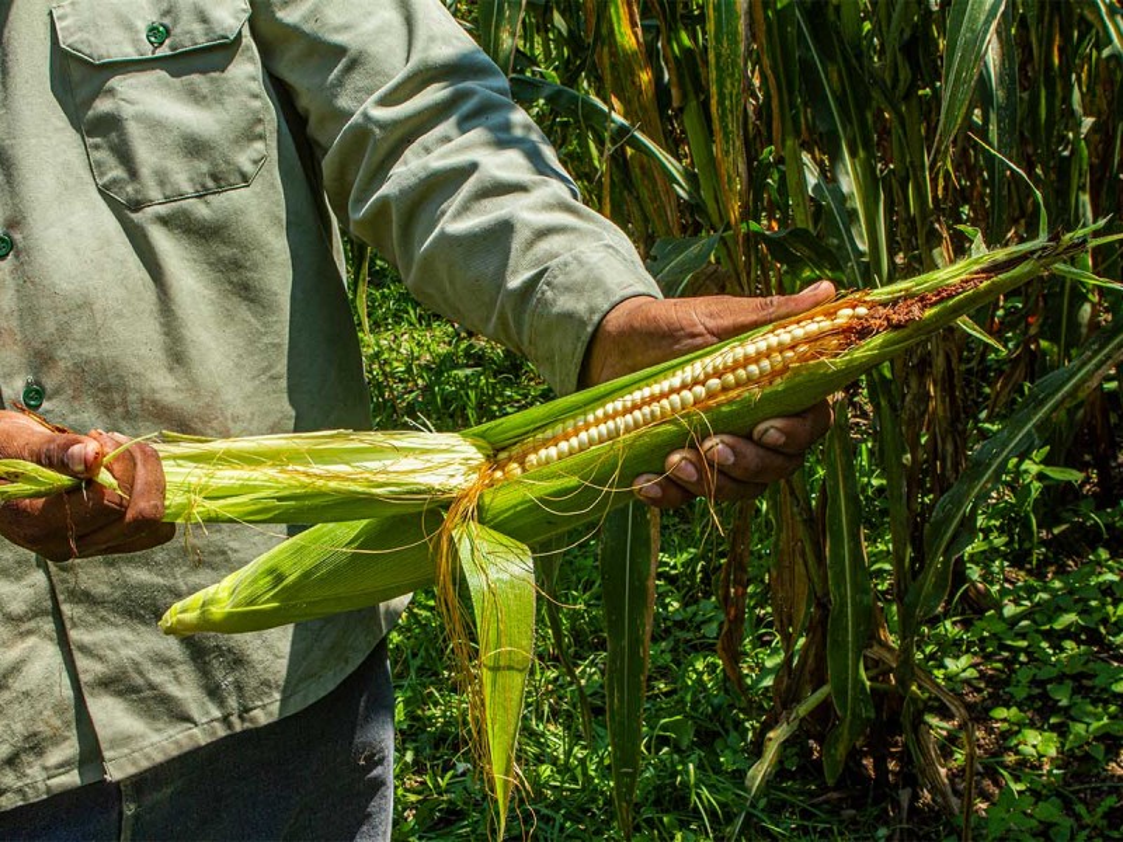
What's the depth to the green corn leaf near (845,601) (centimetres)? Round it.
About 102 cm.

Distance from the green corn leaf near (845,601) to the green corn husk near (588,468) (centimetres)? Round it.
About 31 cm.

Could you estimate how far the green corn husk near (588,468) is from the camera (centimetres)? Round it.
About 76 cm.

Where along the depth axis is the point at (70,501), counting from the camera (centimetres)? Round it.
About 69 cm.

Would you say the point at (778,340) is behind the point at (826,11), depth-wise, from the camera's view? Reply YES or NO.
NO.

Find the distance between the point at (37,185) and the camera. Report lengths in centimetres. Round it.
About 80 cm.

